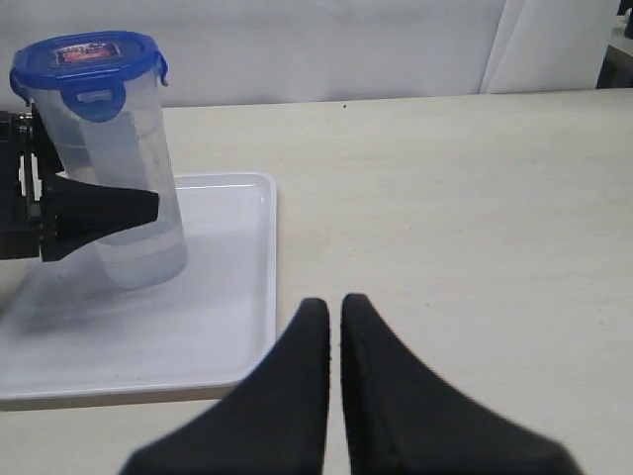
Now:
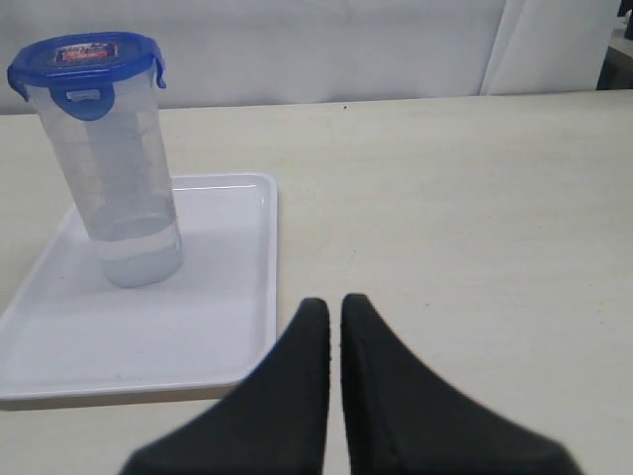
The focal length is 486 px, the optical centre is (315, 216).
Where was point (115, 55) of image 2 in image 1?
[118, 55]
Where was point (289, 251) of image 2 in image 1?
[289, 251]
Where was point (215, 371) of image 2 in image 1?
[215, 372]
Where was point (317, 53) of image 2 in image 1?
[317, 52]
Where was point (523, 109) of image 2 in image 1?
[523, 108]
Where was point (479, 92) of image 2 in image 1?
[479, 91]
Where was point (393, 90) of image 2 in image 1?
[392, 89]
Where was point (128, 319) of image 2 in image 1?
[128, 319]
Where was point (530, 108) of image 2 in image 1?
[530, 107]
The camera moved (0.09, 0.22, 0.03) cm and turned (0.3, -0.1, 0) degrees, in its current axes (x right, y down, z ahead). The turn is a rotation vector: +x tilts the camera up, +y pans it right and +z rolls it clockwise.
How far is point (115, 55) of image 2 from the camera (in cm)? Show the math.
Same point in image 1: (118, 55)
Lens distortion: small
Corrected for the turn = (118, 55) rotated by (-0.3, 0.1, 0) degrees = (119, 58)
Shift in x = 119 - 115 = 4 px, too small to triangulate
Depth ~ 29.7 cm
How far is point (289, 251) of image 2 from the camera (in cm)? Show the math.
Same point in image 1: (289, 251)
Lens distortion: small
Corrected for the turn = (289, 251) rotated by (-0.3, 0.1, 0) degrees = (290, 254)
Shift in y = 254 - 251 = 3 px, too small to triangulate
Depth ~ 42.2 cm
